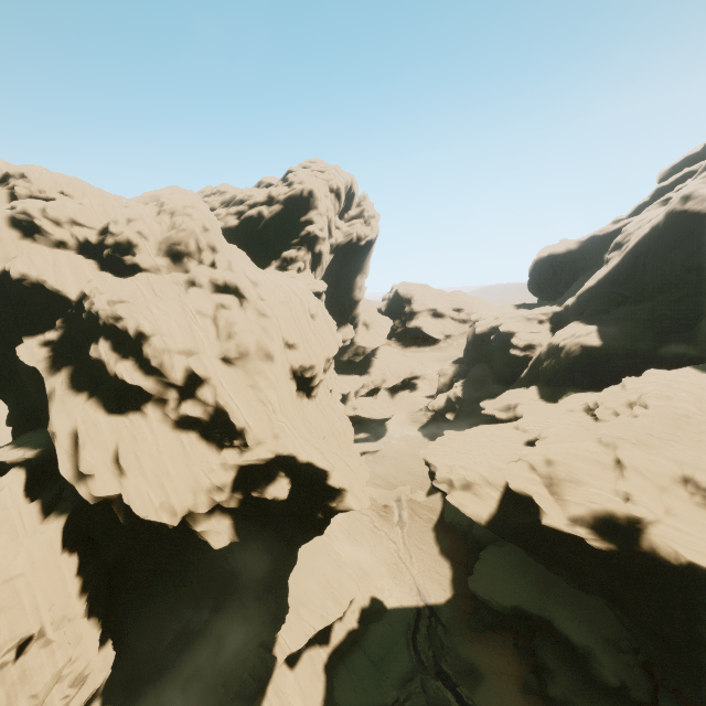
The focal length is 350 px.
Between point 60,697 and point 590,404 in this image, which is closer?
point 60,697

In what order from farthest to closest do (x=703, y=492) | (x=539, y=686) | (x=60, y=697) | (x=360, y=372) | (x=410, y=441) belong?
1. (x=360, y=372)
2. (x=410, y=441)
3. (x=539, y=686)
4. (x=703, y=492)
5. (x=60, y=697)

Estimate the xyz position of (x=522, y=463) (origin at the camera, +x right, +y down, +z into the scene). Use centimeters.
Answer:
(1390, 910, 2898)

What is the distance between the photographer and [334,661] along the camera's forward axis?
107 ft

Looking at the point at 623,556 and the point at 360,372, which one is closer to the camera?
the point at 623,556

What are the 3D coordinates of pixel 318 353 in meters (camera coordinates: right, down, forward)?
(-3.58, 0.06, 36.41)

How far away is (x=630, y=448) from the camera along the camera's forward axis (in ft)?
85.5

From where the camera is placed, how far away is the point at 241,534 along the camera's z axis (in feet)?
81.4

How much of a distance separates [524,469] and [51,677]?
107 feet

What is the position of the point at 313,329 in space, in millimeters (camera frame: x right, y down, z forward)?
(-4219, -2555, 38031)

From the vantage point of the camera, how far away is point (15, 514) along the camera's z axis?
71.7ft

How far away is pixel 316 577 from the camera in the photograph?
1510 inches

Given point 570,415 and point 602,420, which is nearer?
point 602,420

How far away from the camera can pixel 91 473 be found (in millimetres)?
23875

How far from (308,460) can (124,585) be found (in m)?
14.6

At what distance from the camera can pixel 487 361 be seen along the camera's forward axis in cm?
6844

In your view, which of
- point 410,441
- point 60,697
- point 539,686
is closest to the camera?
point 60,697

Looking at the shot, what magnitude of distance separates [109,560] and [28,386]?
1961 cm

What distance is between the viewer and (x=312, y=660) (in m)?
31.8

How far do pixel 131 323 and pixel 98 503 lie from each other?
45.5 ft

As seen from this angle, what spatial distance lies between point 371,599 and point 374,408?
32.8 metres

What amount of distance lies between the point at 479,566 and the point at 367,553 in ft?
48.0

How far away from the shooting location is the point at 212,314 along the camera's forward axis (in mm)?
32906
